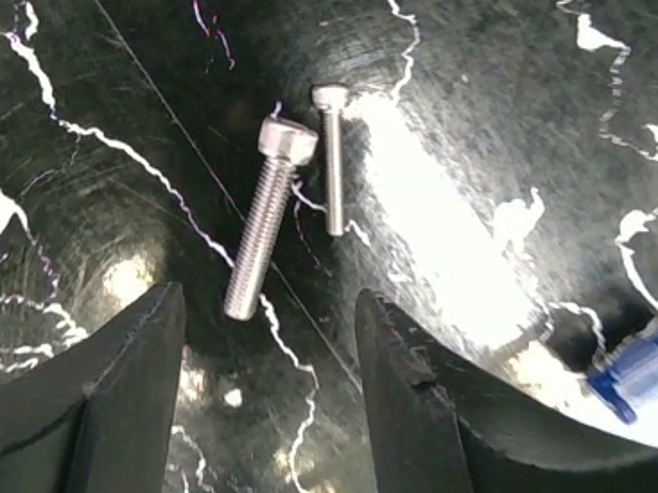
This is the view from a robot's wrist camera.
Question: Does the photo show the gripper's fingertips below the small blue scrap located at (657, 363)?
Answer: No

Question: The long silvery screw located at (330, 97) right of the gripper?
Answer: Yes

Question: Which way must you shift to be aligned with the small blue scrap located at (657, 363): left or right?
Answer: Right

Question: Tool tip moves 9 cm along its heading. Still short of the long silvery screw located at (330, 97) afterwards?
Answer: No

